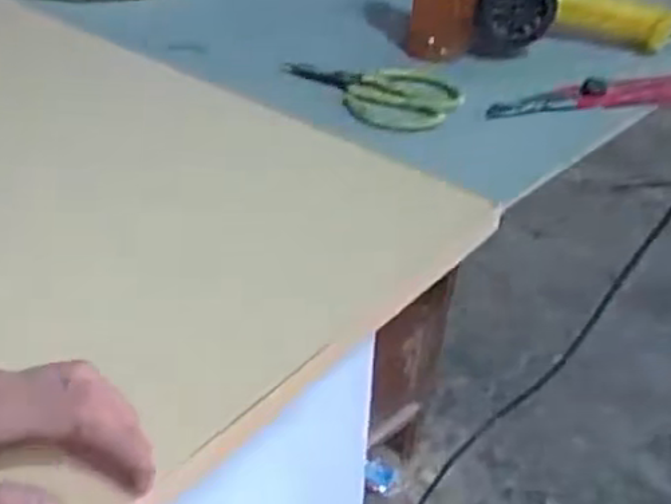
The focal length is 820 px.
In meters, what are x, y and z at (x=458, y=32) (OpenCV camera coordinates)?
(0.107, -0.206, 0.836)

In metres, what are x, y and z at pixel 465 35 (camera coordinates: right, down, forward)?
(0.114, -0.204, 0.838)

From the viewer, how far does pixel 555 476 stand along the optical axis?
1.512 meters

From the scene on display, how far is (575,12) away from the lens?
86.5 cm

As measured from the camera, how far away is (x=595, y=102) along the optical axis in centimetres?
78.4

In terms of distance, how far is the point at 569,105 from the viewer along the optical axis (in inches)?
31.15

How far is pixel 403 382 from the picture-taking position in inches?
52.95

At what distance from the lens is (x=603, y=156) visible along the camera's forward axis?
214.2 centimetres

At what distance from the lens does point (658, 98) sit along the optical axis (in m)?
0.793

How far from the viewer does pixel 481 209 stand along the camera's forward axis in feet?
1.863

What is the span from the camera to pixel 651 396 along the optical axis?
1717mm

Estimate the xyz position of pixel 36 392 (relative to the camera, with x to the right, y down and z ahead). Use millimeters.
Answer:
(-142, 67, 366)
